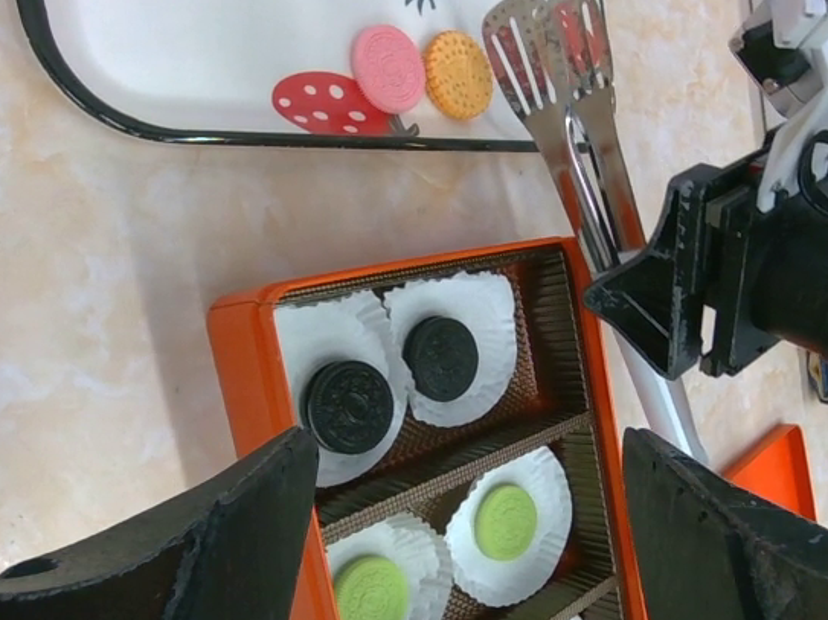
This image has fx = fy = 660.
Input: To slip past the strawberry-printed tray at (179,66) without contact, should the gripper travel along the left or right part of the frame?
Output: Right.
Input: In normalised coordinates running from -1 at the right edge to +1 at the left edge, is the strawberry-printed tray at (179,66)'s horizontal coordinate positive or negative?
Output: Positive.
